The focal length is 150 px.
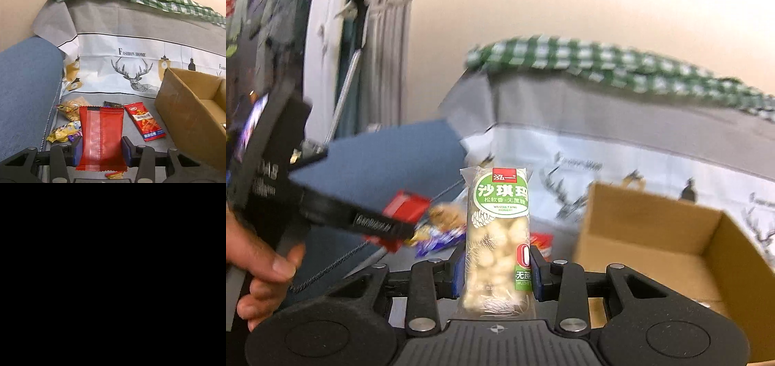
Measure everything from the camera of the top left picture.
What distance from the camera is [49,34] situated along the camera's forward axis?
460 millimetres

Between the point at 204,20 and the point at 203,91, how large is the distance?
18.09 inches

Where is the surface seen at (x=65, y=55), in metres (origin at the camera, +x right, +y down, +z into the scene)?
(-0.151, -0.119, 0.444)

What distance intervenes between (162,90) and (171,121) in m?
0.103

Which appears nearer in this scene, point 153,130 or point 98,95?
point 153,130

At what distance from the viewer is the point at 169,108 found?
362 mm

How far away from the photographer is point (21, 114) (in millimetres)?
163

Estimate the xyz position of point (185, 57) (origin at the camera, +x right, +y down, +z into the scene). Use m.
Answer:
(0.358, -0.174, 0.641)

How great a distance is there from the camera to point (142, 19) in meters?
0.569

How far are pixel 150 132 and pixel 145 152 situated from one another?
263mm

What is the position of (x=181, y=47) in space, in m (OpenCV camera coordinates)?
(0.335, -0.221, 0.630)

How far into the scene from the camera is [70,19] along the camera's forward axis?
0.478 meters

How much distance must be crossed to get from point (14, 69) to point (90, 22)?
40.1cm

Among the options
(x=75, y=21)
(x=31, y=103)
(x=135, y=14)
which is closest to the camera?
(x=31, y=103)

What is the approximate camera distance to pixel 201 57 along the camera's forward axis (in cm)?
65.8

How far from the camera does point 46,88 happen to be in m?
0.272

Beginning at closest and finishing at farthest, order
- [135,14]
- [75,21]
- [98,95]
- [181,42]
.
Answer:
[98,95] → [75,21] → [135,14] → [181,42]

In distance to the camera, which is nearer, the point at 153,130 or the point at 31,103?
the point at 31,103

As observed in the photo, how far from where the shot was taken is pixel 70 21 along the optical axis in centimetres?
47.9

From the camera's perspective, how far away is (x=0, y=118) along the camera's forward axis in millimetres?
127

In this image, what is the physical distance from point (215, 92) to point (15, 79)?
62.5 cm

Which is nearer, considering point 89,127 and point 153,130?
point 89,127

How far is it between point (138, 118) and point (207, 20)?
0.714 metres
